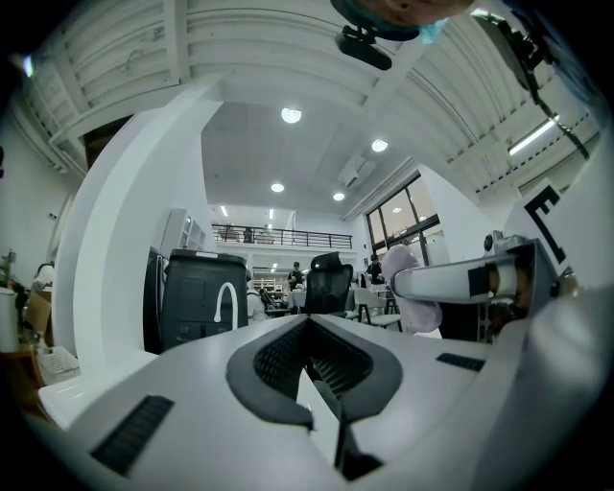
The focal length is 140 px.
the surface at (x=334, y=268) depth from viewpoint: 123 centimeters
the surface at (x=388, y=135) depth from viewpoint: 124 centimeters
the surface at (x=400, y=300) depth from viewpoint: 11 centimeters
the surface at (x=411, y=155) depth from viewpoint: 144 centimeters
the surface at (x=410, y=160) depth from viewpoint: 391 centimeters
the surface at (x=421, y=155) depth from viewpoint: 141 centimeters
